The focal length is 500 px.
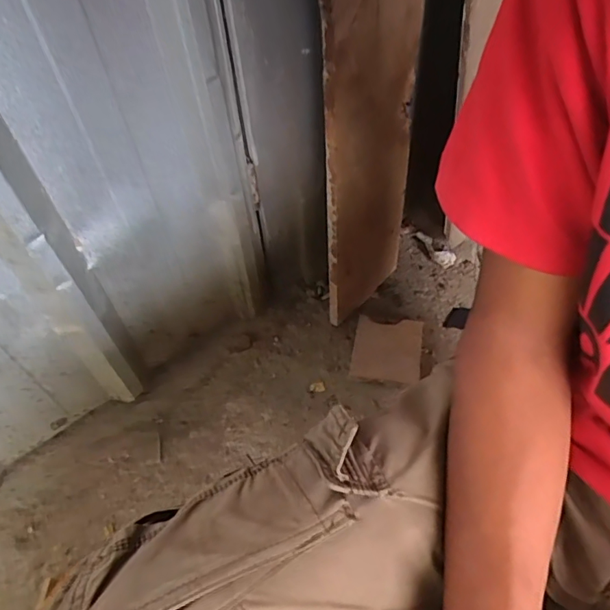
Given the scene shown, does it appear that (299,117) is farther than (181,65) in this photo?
Yes

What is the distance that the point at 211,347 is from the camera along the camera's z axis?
0.86 metres

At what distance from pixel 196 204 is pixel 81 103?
203 millimetres

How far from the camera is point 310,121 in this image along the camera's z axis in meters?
0.70

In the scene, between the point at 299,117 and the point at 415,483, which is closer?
the point at 415,483

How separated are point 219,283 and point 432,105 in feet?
1.56

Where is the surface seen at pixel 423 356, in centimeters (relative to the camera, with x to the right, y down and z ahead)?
(19.5, 8.4, 82.5)

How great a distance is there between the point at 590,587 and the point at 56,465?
0.71 meters

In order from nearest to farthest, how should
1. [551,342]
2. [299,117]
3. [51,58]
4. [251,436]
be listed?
[551,342] < [51,58] < [299,117] < [251,436]

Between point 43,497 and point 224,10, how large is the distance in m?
0.70

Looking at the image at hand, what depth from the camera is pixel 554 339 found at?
0.33m

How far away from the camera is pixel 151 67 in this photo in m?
0.50

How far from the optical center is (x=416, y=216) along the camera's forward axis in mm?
1015

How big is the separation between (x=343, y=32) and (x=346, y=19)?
1.2 centimetres

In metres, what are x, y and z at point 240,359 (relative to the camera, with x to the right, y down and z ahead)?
(-0.109, 0.093, 0.853)

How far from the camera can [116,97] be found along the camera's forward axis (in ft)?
1.73

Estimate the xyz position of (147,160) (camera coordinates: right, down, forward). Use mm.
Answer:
(-189, -172, 599)

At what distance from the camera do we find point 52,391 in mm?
704

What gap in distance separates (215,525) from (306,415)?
47.6 cm

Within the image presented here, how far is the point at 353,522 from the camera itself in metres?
0.32

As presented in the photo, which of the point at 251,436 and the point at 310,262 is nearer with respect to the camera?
the point at 251,436

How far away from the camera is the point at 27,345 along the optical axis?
24.92 inches

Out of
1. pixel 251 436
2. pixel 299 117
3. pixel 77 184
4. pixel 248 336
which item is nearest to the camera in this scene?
pixel 77 184
